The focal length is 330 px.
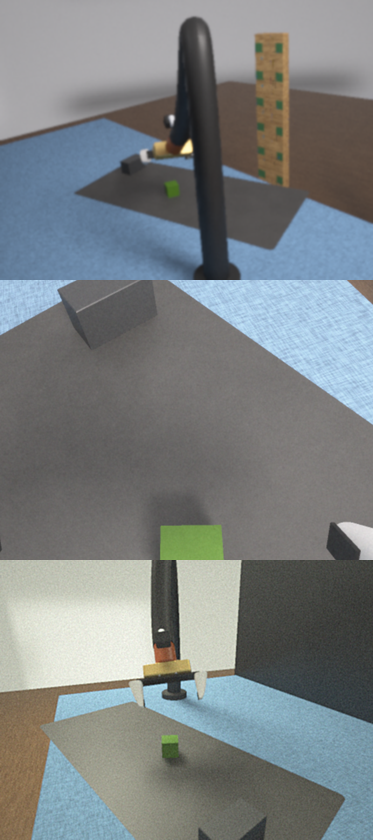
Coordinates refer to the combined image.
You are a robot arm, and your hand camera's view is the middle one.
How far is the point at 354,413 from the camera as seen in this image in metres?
0.25

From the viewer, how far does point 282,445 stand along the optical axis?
23.9cm

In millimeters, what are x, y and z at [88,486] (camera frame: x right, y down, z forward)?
(-71, 48, 229)

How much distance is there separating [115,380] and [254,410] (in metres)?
0.12

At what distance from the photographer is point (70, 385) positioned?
0.28 meters

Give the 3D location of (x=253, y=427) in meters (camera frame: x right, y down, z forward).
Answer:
(0.050, 0.006, 0.248)

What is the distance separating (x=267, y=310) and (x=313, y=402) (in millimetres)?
110

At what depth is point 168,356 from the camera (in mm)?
292

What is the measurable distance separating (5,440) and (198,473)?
0.16m

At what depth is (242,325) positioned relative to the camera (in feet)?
1.01

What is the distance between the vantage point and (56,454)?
244 mm

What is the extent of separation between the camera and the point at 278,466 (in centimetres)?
23.0

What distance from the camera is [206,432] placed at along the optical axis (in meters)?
0.25

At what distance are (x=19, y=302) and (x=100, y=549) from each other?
0.939ft
